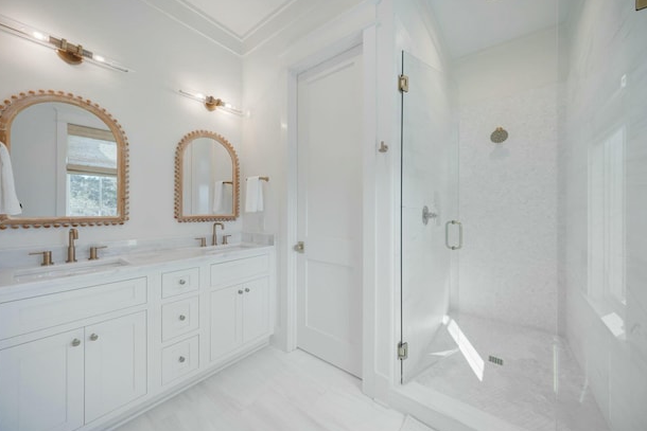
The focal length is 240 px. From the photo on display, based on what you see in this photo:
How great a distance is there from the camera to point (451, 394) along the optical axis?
1.44 metres

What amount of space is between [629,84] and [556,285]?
68.9 inches

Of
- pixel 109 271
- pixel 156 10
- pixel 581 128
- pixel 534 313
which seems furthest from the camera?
pixel 534 313

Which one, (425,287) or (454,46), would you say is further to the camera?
(454,46)

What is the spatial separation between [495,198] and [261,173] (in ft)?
7.25

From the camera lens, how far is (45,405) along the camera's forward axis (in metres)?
1.07

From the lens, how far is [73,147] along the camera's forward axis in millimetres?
1508

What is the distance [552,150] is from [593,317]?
1.36 meters

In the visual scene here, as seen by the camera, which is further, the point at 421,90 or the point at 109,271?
the point at 421,90

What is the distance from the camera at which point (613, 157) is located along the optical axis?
1.08m

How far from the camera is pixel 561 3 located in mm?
1693

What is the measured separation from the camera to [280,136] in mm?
2033

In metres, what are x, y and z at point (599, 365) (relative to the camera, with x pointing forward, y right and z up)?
(1.28, 1.45, -0.79)

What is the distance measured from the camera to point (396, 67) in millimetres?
1417

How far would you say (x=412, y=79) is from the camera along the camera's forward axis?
153 centimetres

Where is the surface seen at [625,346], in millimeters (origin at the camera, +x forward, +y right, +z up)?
(1020, 1269, -552)

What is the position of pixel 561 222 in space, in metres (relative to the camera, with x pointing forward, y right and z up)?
(1.98, 1.95, -0.06)

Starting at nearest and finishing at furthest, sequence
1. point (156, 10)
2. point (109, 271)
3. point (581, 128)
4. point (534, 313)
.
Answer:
point (109, 271)
point (581, 128)
point (156, 10)
point (534, 313)

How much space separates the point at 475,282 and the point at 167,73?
3.32 m

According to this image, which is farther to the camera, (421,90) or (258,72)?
(258,72)

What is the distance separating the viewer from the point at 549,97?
200cm

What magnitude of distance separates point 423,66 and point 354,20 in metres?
0.55

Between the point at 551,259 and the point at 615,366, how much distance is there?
1215mm
